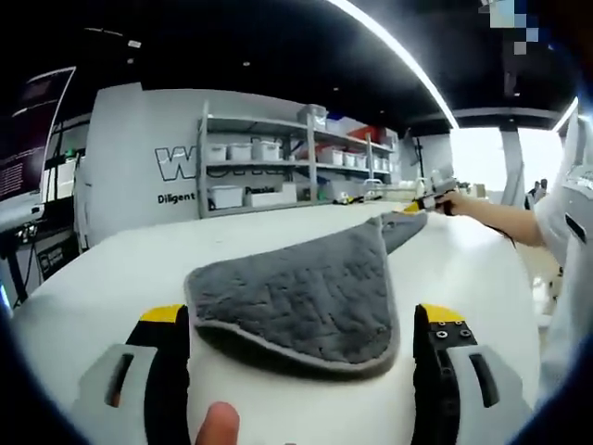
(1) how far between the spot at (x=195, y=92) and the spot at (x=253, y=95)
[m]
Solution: ~0.98 metres
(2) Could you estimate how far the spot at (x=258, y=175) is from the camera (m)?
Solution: ~2.93 metres
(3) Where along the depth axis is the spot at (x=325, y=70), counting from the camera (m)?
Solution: ~2.32 metres
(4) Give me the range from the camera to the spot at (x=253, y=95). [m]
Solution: ~2.74 metres
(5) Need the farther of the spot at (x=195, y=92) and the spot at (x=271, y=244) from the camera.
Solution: the spot at (x=195, y=92)
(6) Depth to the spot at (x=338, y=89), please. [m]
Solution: ~2.90 metres
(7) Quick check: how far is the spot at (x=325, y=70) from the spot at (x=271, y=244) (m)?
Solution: ~3.04 metres
